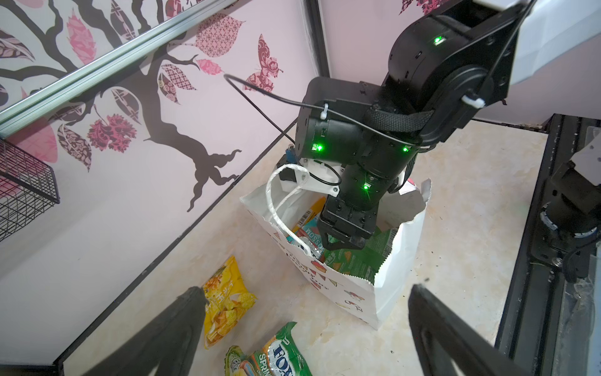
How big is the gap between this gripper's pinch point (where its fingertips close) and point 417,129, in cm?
14.9

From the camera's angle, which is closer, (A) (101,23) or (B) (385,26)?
(A) (101,23)

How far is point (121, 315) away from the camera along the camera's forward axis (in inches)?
21.32

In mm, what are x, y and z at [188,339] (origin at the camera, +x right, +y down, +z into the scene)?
(-48, 63, 88)

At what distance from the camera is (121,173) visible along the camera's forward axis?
51.8 cm

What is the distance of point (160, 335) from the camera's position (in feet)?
0.239

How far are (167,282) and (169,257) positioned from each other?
2.91 inches

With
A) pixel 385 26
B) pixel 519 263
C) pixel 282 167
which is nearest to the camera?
pixel 282 167

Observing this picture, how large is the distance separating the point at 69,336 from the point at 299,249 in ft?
2.402

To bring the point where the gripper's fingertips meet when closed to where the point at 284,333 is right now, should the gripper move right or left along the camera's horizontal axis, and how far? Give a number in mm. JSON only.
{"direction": "left", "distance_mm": 35}

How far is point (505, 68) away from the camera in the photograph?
148 millimetres

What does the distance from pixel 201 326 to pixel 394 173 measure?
7.68 inches

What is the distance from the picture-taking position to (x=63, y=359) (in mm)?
517

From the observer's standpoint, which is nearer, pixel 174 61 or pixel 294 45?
pixel 174 61

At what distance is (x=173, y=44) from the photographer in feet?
1.689

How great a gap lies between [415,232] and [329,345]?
0.940 ft

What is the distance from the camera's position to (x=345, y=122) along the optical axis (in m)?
0.185

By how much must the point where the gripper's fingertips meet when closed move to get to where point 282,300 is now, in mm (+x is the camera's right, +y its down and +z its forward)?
(-46, 196, 363)

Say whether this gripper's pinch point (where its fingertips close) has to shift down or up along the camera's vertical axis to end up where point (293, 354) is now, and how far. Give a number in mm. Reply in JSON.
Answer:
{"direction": "down", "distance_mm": 236}

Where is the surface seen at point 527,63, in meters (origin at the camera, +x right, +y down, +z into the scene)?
(0.159, -0.077, 0.148)

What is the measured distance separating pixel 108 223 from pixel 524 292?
0.889m

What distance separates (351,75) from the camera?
86.4 centimetres

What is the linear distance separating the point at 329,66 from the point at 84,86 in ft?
2.577

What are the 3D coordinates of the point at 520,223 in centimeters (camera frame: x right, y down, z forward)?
(43.7, 8.5, 42.2)

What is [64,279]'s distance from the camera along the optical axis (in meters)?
0.493

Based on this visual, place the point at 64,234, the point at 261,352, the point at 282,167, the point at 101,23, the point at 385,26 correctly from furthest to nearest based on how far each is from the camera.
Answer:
the point at 385,26, the point at 64,234, the point at 101,23, the point at 261,352, the point at 282,167

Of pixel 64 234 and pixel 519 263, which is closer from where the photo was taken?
pixel 519 263
